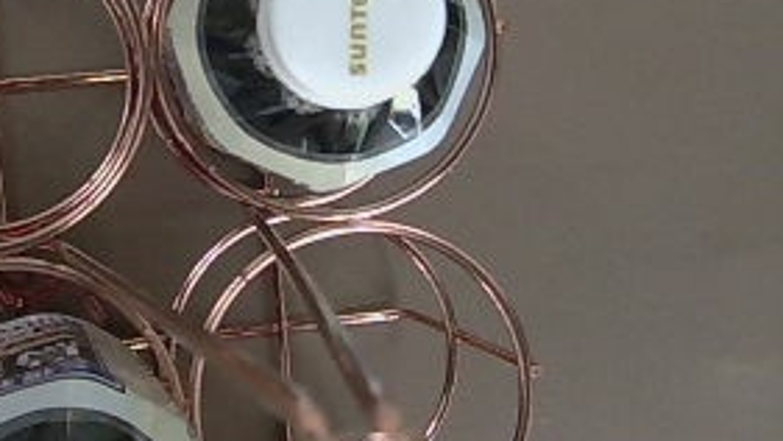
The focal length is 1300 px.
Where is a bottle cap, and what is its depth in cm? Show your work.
Position in the image: (352, 9)
Opposite edges: (257, 16), (444, 16)
Size in pixels = 444 − 257 = 187 px
Actual size ≈ 3.1 cm
Depth = focal length × actual size / size in pixels = 1300 × 3.1 / 187 = 21.6 cm
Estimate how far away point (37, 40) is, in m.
0.42
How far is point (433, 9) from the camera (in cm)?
21.5
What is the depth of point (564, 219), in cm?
44.4
